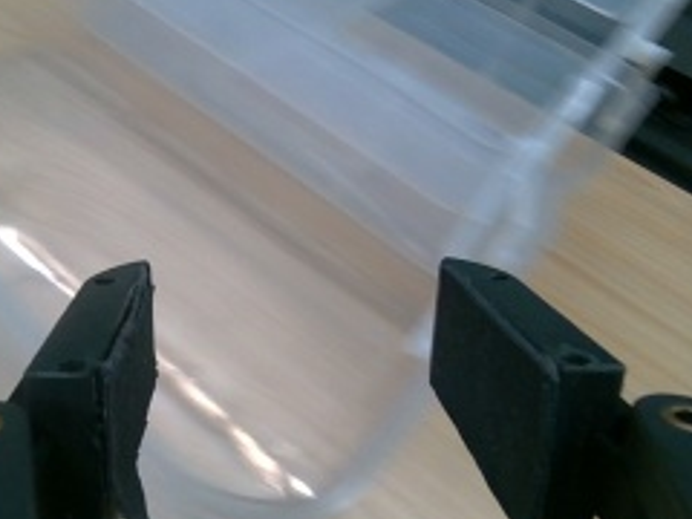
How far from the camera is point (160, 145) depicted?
350mm

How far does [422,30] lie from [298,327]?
0.327 meters

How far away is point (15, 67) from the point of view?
0.357 meters

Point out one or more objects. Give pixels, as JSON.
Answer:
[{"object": "clear box", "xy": [255, 206]}]

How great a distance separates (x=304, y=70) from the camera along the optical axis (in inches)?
16.69

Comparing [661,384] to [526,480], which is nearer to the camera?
[526,480]

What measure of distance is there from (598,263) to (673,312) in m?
0.047

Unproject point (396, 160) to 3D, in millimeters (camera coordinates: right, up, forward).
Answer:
(29, 62, 400)

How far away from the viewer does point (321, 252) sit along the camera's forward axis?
33.5 centimetres

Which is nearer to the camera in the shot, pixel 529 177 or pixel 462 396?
pixel 462 396

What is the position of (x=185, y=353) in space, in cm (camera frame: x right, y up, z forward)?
(-7.1, -4.2, 27.0)

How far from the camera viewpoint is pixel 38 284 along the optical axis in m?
0.267

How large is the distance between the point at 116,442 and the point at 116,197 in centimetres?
26.7

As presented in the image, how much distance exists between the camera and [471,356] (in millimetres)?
93

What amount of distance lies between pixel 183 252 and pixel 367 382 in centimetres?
10.9

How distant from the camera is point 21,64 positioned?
0.361 meters

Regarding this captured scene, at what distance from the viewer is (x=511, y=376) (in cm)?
8.3

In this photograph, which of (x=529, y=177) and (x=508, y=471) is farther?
(x=529, y=177)
